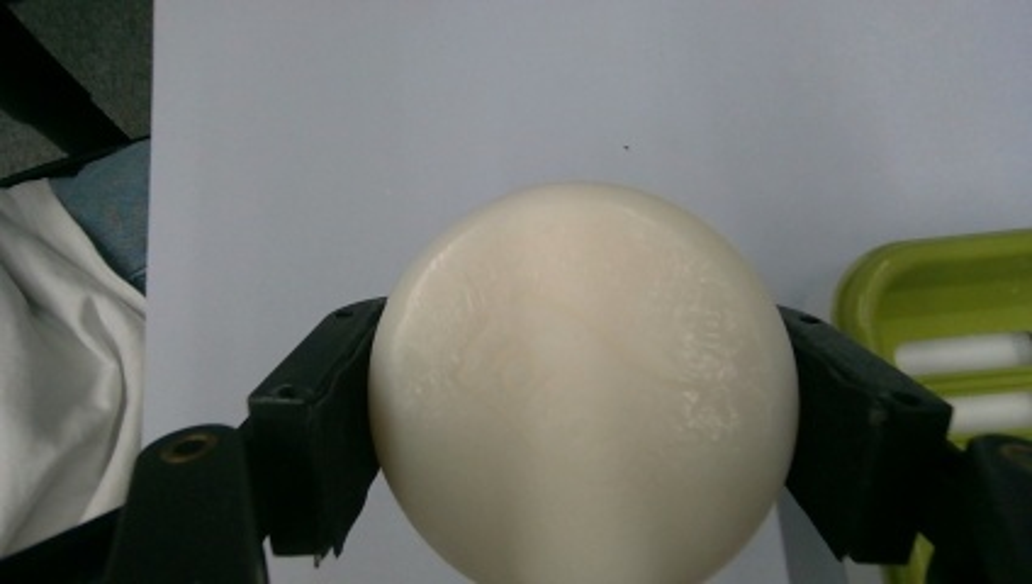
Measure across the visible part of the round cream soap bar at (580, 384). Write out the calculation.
Real span ~ 5.9 cm
Opposite edges: (371, 384), (794, 384)
Apparent span = 794 - 371 = 423 px
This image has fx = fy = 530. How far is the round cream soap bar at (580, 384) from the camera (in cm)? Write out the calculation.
Distance from the camera = focal length * real span / apparent span = 530 * 5.9 / 423 = 7.4 cm
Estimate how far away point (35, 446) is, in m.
0.233
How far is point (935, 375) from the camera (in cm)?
15.5
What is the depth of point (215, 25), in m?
0.203
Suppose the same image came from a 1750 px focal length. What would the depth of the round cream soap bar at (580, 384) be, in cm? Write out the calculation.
Distance from the camera = focal length * real span / apparent span = 1750 * 5.9 / 423 = 24.4 cm
